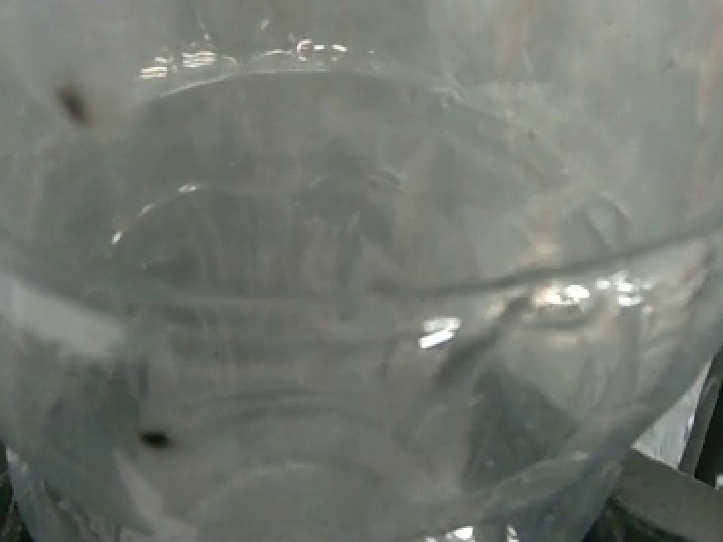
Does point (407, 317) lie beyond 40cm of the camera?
nope

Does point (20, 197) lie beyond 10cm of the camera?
yep

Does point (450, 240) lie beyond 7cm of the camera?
yep

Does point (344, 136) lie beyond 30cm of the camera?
nope

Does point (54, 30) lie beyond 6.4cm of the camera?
yep

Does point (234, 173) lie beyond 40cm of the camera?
nope

